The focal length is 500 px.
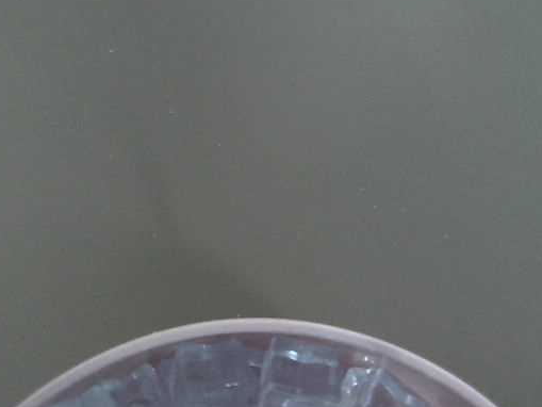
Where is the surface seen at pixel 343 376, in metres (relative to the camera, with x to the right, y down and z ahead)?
(0.024, 0.058, 0.167)

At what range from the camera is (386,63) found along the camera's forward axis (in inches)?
9.69

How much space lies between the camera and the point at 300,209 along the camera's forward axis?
9.25 inches

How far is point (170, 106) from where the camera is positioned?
23.5 centimetres

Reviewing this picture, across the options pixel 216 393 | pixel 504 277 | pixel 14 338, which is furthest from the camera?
pixel 504 277

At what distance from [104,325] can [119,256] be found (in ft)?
0.104

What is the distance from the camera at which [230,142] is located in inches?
9.28

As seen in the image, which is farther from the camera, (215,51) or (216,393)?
(215,51)

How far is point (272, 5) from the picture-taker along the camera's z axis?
9.65 inches

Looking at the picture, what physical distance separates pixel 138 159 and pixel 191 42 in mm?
63

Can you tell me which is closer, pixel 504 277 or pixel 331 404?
pixel 331 404

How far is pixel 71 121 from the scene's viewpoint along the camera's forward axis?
0.757ft

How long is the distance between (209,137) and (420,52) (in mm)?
112

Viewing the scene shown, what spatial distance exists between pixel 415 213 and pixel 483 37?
0.096 metres

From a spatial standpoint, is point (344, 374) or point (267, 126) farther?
point (267, 126)

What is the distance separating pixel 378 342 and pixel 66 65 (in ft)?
0.618

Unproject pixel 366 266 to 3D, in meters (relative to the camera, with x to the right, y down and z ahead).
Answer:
(0.045, 0.030, 0.234)

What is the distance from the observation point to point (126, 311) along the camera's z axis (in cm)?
22.3

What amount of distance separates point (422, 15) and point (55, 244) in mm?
209

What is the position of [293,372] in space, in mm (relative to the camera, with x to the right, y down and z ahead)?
(7, 56, 165)

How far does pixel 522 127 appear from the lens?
0.248 m

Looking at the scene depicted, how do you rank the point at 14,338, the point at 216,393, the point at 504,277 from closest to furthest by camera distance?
the point at 216,393, the point at 14,338, the point at 504,277

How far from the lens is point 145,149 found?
0.232 m
